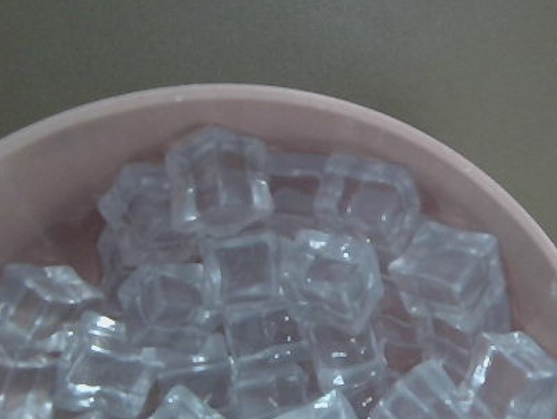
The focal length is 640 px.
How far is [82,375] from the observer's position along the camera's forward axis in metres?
0.194

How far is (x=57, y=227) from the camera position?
0.619ft

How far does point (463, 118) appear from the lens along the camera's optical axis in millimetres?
256

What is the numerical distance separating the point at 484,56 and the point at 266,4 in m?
0.091

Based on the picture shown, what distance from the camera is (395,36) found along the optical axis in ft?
0.830

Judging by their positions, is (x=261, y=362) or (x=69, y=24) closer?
(x=261, y=362)

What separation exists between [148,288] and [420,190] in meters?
0.085

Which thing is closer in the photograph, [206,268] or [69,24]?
[206,268]

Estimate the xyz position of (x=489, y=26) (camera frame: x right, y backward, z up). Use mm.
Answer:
(87, -257, 76)

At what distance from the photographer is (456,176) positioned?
17.4 centimetres

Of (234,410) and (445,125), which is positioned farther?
(445,125)

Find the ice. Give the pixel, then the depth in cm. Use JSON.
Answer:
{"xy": [304, 351], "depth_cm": 19.7}

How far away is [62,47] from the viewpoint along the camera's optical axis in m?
0.241

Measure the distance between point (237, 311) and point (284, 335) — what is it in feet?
0.053

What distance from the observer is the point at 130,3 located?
0.798 feet

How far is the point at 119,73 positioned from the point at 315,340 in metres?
0.123

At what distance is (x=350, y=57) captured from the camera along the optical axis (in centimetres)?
25.1

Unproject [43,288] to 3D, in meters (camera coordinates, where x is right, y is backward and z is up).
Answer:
(-0.067, -0.192, -0.023)
